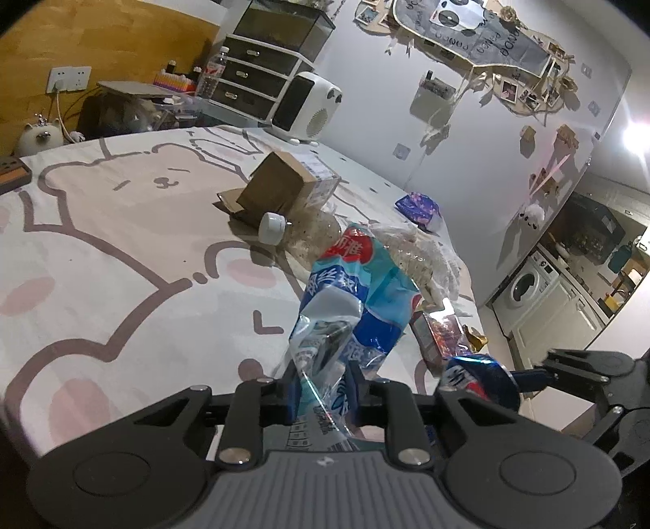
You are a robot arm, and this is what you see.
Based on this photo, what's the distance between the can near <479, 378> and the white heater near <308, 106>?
87.5 centimetres
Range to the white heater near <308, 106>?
78.0 centimetres
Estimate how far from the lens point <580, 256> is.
245.2 centimetres
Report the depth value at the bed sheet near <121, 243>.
22.5 centimetres
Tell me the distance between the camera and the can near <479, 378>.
19.3 centimetres
